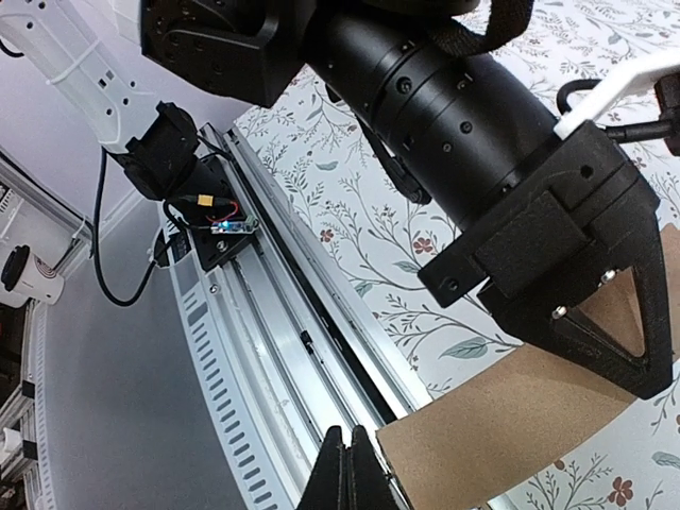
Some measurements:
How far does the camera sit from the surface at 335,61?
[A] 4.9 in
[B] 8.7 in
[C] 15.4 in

A

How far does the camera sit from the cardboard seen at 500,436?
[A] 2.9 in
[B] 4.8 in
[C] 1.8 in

B

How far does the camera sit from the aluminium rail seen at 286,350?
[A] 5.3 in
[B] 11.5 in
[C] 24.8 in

B

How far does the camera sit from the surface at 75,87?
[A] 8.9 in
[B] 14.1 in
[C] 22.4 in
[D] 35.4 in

A

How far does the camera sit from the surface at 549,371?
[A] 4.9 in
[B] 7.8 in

A

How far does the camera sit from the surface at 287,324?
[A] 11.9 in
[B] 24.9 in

A

